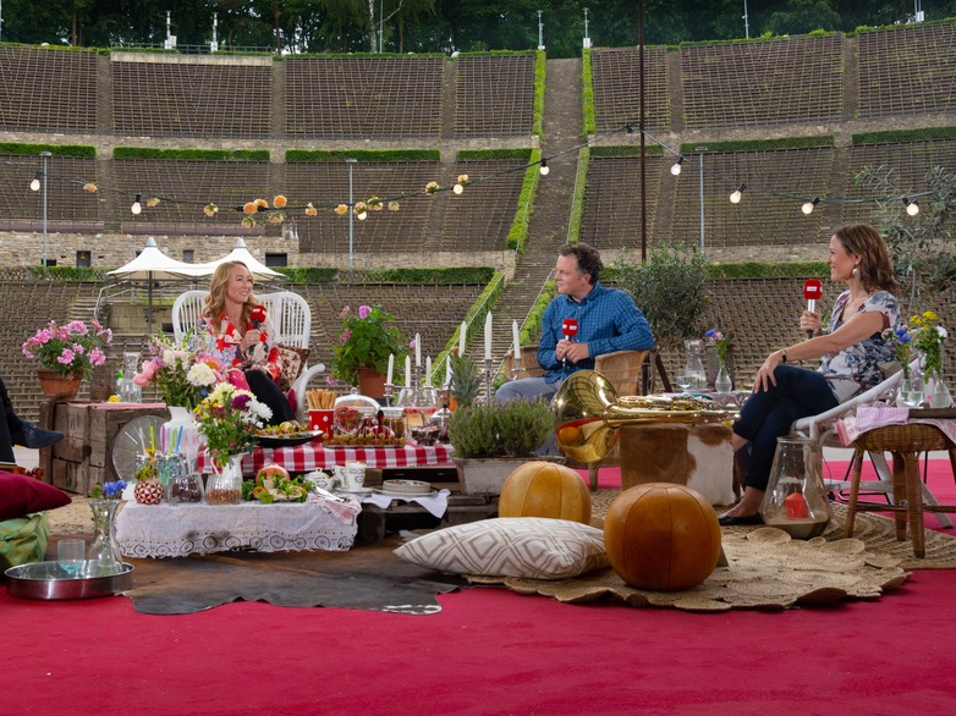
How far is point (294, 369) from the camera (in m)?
8.047
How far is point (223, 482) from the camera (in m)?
5.766
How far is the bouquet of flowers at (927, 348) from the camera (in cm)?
567.6
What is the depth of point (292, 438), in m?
6.418
